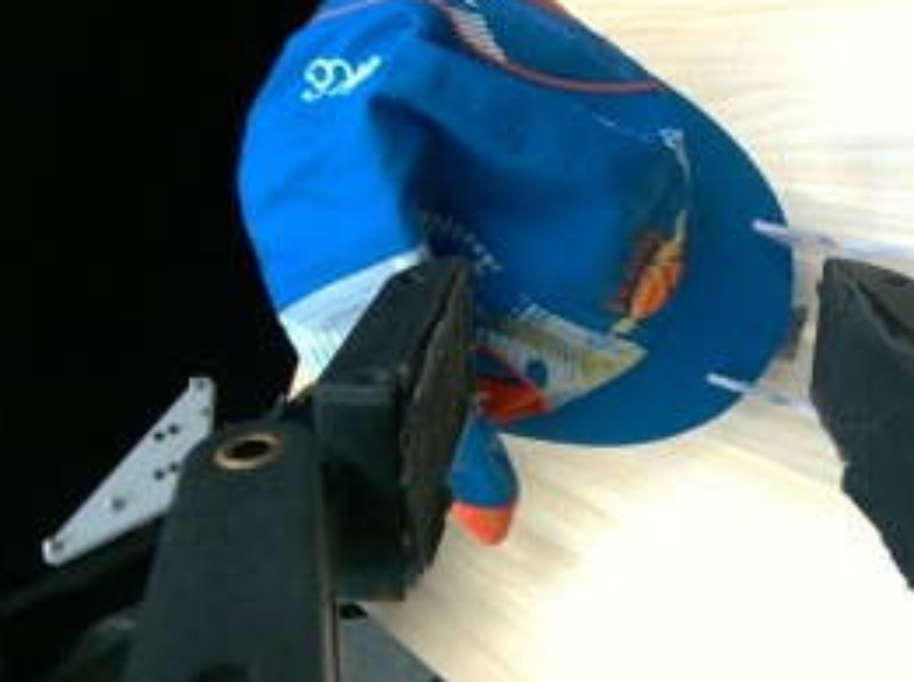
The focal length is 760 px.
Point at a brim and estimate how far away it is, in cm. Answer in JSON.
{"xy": [719, 337], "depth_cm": 30.1}
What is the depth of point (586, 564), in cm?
40.0
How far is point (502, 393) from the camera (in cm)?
25.8
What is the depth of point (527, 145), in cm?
19.4
